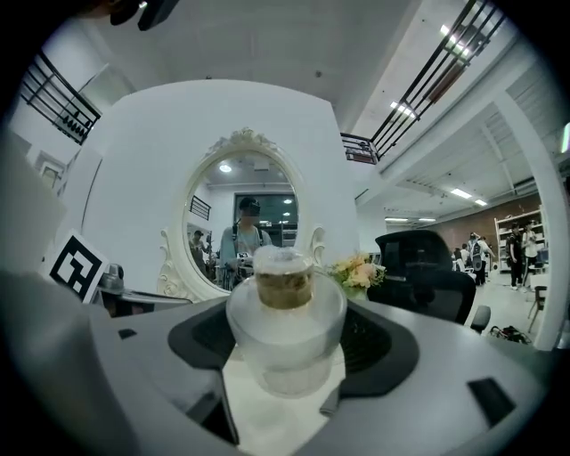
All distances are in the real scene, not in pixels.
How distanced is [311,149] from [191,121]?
2.202 feet

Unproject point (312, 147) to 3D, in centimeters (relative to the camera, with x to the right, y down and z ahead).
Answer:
(11.2, -37.3, 55.1)

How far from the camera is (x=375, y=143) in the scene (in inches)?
99.35

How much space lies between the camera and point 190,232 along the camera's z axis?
0.462m

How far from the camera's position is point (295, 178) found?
0.481 meters

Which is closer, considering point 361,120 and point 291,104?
point 291,104

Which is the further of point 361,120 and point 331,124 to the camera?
point 361,120

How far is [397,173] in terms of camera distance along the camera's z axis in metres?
1.903

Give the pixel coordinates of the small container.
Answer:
(286,325)

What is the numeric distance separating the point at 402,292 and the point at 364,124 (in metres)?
4.830

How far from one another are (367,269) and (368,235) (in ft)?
11.557

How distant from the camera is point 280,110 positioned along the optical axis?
58.8 cm

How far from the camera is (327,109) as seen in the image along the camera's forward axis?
0.654m

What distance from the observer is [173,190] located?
0.451m

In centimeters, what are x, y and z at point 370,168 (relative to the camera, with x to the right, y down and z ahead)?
(167.5, -123.3, 235.2)

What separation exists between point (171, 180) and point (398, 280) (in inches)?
38.60

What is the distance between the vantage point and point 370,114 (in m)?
2.818

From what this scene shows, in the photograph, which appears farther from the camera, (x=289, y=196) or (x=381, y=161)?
(x=381, y=161)
